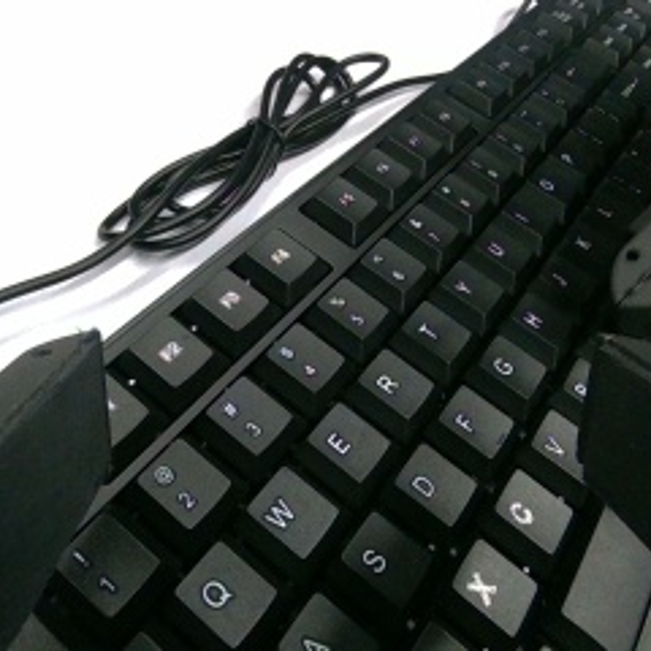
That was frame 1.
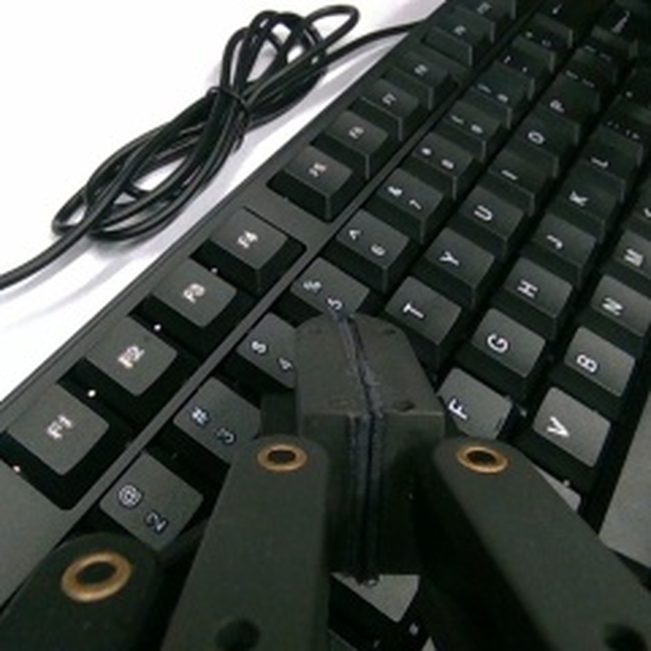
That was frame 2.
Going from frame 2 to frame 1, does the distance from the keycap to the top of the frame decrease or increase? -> Increase.
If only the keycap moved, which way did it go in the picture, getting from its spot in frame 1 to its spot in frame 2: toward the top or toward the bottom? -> Toward the top.
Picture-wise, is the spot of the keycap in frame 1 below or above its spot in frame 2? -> Below.
